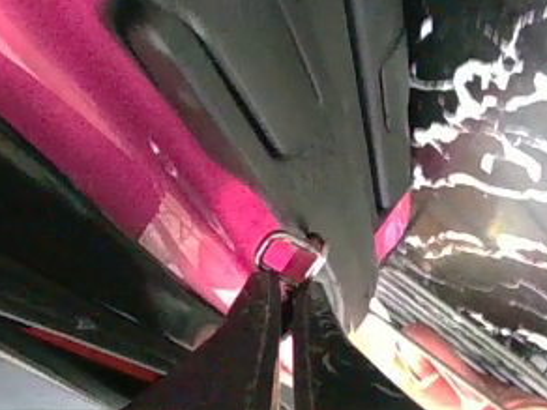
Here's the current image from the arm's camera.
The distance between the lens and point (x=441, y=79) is 9.2 in.
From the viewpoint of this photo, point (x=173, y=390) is 3.4 in away.
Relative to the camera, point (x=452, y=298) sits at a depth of 18.3 in.
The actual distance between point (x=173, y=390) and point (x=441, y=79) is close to 6.8 in.
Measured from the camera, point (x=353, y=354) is 3.9 in away.
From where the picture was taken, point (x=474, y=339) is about 18.2 in away.
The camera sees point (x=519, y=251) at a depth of 12.4 in.
